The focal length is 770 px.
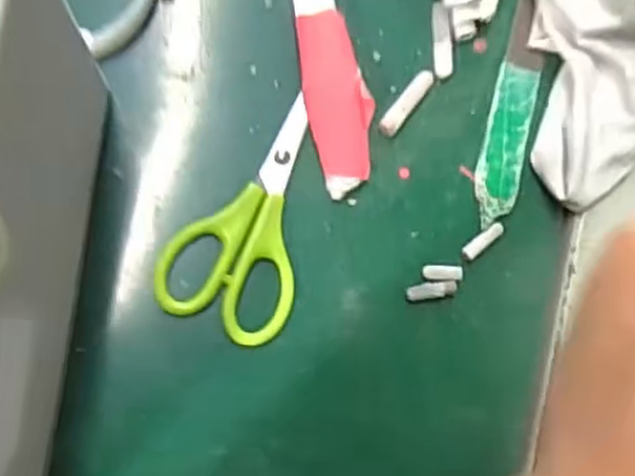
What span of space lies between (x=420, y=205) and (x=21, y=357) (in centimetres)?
18.0

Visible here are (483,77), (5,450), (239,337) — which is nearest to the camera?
(5,450)

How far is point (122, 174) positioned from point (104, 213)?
0.02 m

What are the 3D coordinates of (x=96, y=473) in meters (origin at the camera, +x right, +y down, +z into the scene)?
(-0.090, 0.095, 0.309)

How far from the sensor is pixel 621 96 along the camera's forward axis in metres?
0.34

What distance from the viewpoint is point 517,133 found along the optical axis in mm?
351

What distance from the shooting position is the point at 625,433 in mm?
114

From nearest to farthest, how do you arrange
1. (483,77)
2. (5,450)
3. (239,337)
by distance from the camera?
(5,450) < (239,337) < (483,77)

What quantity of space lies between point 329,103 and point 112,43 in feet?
0.32

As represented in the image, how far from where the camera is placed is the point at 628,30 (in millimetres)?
337

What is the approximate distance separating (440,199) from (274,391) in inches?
4.40

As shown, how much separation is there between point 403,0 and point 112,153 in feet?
0.49

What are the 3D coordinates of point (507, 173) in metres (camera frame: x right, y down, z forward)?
(0.085, -0.029, 0.348)

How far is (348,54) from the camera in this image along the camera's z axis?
33.3cm

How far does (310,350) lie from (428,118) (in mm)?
118

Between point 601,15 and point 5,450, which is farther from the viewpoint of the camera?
point 601,15

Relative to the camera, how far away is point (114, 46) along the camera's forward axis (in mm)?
328

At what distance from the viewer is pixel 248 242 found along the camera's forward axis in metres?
0.33

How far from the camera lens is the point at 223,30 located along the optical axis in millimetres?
352

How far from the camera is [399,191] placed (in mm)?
342

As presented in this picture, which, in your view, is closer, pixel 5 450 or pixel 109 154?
pixel 5 450

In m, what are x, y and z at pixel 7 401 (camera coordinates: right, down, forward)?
(-0.096, 0.051, 0.236)
